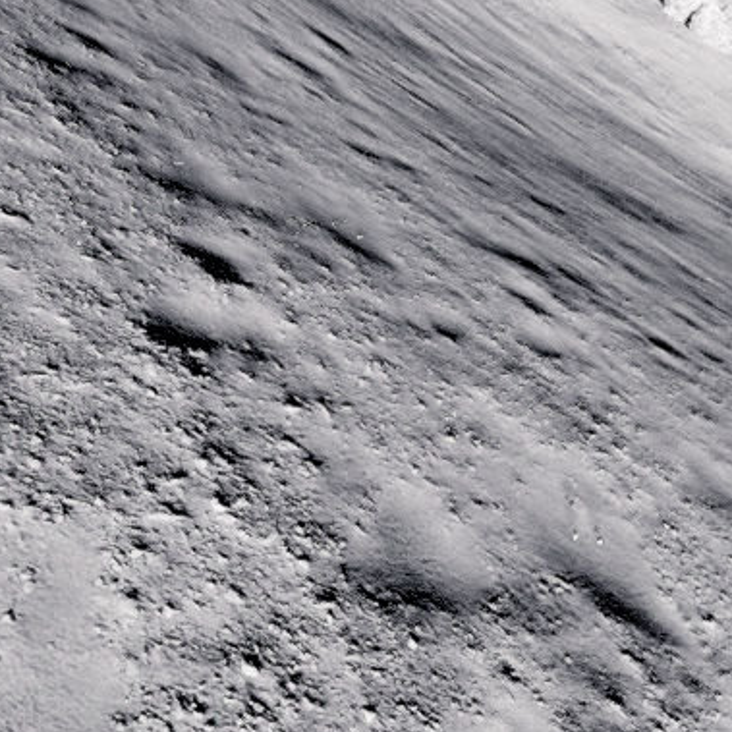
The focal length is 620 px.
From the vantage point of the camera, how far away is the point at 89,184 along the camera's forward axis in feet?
16.3

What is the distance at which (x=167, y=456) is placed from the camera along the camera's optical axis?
3308 millimetres

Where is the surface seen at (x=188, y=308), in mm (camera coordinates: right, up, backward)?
(-1275, 394, -4391)

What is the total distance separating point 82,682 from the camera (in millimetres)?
2263

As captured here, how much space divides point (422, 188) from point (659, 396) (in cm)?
420

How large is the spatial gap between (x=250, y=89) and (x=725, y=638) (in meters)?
8.26

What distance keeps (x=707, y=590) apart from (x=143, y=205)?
5.48m

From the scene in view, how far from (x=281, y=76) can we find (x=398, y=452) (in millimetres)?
7773

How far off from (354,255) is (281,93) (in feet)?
13.9

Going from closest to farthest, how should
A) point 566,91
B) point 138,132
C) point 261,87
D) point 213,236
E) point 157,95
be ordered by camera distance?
point 213,236, point 138,132, point 157,95, point 261,87, point 566,91

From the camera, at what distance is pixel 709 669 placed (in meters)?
4.26

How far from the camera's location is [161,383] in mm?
3709

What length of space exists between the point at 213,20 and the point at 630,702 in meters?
11.1

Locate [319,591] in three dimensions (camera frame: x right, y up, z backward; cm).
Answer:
(-25, -120, -314)

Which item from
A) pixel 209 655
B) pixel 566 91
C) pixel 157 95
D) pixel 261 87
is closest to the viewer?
pixel 209 655

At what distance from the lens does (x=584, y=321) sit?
8.07m

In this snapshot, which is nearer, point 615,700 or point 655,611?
point 615,700

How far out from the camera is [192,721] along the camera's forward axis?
2364mm

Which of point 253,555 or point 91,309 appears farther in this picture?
point 91,309

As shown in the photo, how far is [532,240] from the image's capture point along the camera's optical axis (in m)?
9.73

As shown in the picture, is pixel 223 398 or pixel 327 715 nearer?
pixel 327 715

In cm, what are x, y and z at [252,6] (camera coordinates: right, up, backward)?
(-224, 674, -1266)

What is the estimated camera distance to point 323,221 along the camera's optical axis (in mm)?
6626
